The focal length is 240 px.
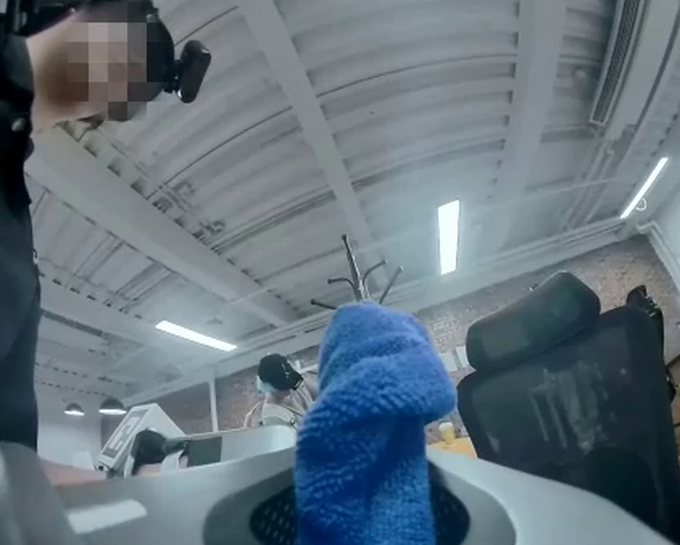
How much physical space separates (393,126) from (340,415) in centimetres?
214.5

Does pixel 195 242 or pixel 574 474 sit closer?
pixel 574 474

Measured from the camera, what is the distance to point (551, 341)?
0.414 metres

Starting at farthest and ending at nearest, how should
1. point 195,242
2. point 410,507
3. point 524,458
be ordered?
1. point 195,242
2. point 524,458
3. point 410,507

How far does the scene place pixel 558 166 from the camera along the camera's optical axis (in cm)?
207.4

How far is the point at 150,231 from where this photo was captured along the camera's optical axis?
1.784 metres

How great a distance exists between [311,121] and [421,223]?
64.06 inches

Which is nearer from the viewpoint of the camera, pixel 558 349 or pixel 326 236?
pixel 558 349

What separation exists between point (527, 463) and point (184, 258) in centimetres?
257.7

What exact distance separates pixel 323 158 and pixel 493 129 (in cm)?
151.9

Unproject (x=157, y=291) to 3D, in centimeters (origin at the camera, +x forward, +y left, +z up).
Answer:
(261.7, 218.8, -14.0)

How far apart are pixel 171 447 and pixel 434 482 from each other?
17.9 cm

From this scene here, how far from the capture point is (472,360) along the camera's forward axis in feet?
1.788

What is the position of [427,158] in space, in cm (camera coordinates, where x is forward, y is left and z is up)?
(206.8, -75.5, 103.8)

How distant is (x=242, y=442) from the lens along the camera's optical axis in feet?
0.429

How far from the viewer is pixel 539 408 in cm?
37.6

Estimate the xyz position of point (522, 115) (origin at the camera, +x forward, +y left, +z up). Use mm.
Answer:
(1605, -1451, 1391)

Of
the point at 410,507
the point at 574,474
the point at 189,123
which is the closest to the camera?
the point at 410,507

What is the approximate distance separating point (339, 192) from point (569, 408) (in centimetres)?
201.6

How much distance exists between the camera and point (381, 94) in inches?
62.42

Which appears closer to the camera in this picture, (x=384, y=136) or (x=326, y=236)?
(x=384, y=136)

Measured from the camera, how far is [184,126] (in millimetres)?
1478

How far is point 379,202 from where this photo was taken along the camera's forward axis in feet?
7.859
